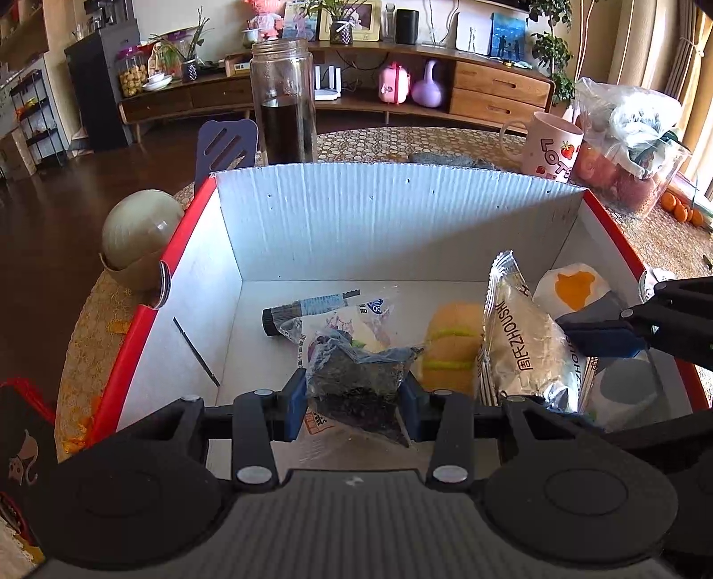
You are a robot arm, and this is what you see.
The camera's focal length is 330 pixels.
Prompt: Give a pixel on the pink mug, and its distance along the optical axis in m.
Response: (553, 147), 0.355m

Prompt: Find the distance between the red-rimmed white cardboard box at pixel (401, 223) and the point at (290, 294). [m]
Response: 0.104m

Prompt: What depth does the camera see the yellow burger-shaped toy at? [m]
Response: 0.187m

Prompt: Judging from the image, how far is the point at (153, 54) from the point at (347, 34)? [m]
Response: 1.185m

